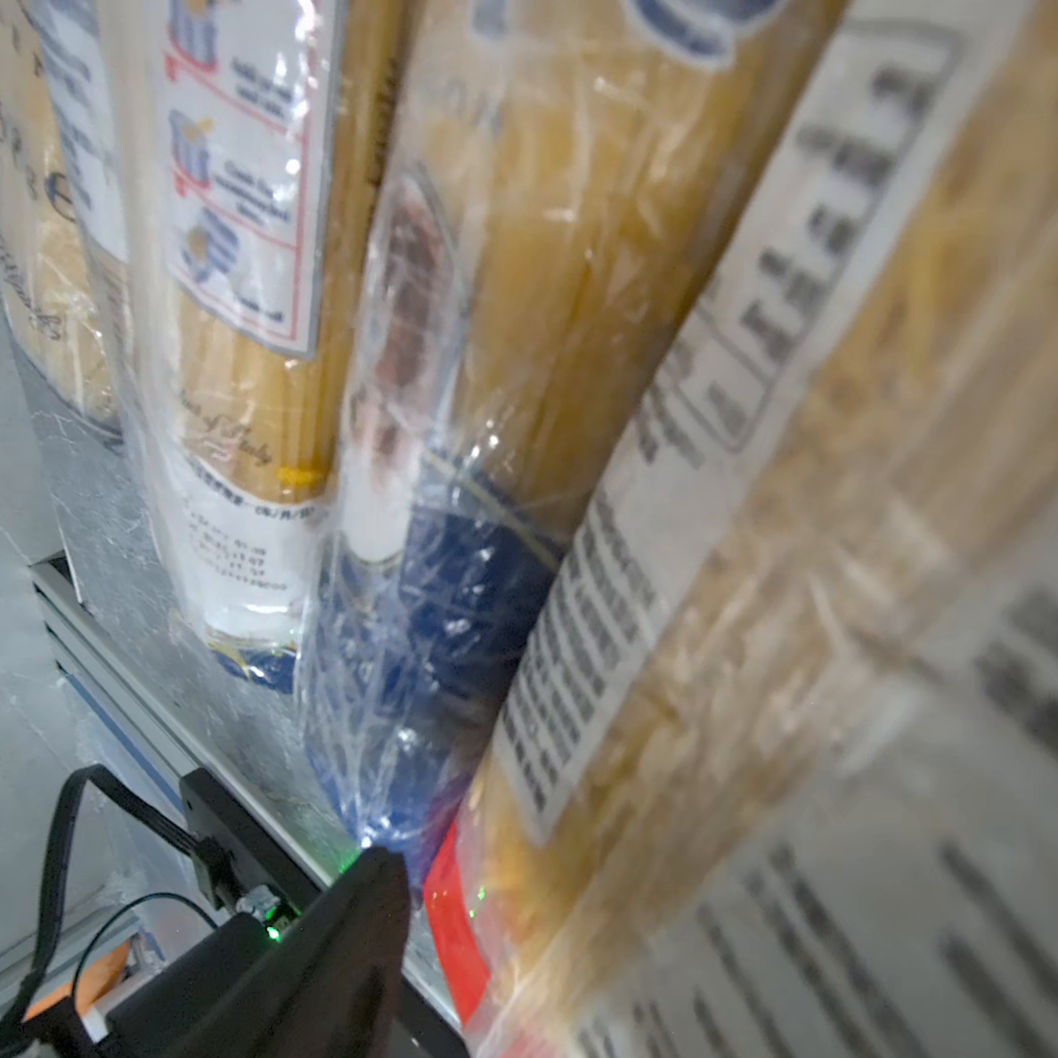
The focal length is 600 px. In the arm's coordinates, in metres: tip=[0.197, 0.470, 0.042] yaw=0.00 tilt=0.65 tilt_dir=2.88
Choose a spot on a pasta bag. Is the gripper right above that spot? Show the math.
Pasta bag: pixel (588, 131)
Going straight down, the gripper lands at: (603, 876)
Gap right in the picture ≈ 0.003 m
Gap up in the picture ≈ 0.094 m
Picture right, in the arm's axes = (cos(yaw), sin(yaw)) = (cos(0.00), sin(0.00)) = (1.000, 0.000)
Picture up, in the arm's axes = (-sin(yaw), cos(yaw)) = (0.000, 1.000)
Move = gap right × picture right + gap up × picture up = 0.003 × (1.000, 0.000) + 0.094 × (0.000, 1.000) = (0.003, 0.094) m
New position = tip + move = (0.197, 0.470) + (0.003, 0.094) = (0.200, 0.564) m
Length of the move = √(0.003² + 0.094²) = 0.094 m
Lined up (within 0.02 m)? 0.094 ≥ 0.02, so no
